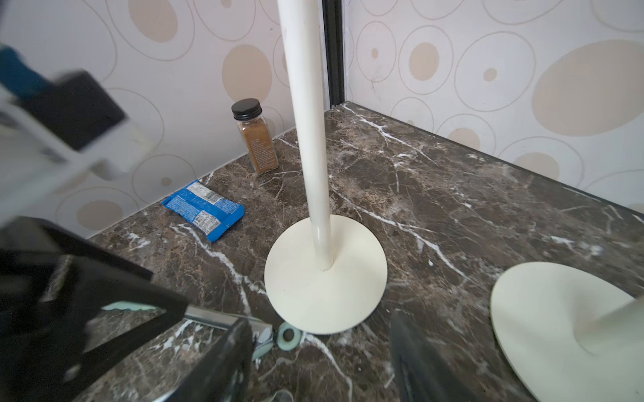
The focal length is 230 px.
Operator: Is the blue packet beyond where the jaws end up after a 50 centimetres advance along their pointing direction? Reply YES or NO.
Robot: NO
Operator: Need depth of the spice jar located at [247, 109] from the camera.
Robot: 32.2 centimetres
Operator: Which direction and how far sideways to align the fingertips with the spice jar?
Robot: left: 10.8 centimetres
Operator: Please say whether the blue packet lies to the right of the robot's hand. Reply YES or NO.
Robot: NO
